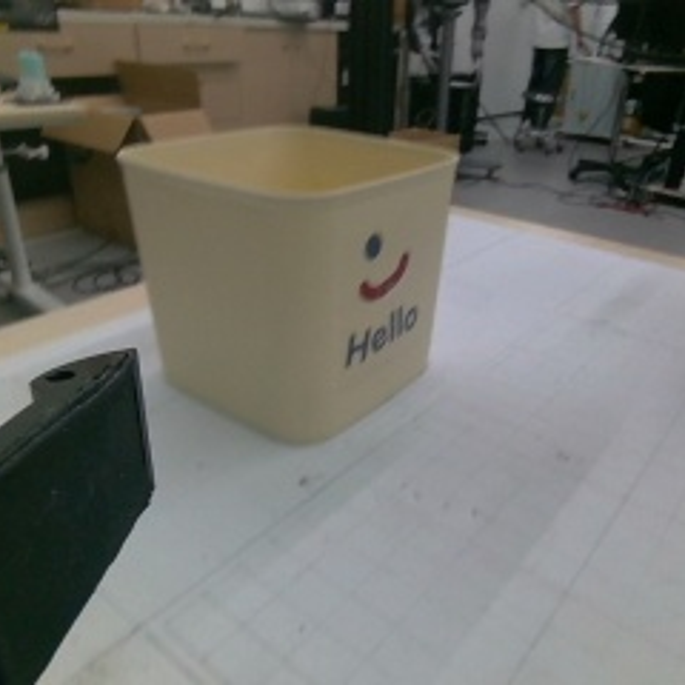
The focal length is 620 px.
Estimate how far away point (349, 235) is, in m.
0.306
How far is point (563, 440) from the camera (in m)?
0.368
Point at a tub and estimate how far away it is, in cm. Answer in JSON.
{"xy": [292, 269], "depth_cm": 29.6}
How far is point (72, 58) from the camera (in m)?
2.030
